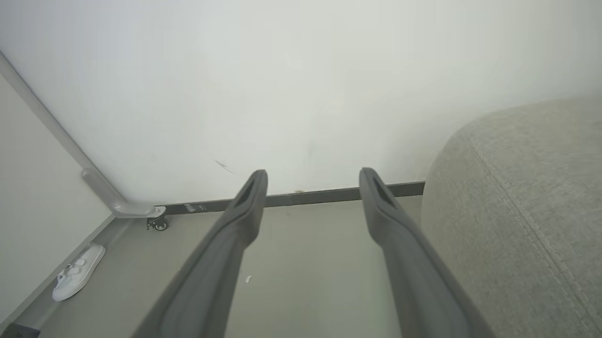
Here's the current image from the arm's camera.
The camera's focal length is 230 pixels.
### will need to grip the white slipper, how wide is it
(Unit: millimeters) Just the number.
71

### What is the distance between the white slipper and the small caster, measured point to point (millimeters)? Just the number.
250

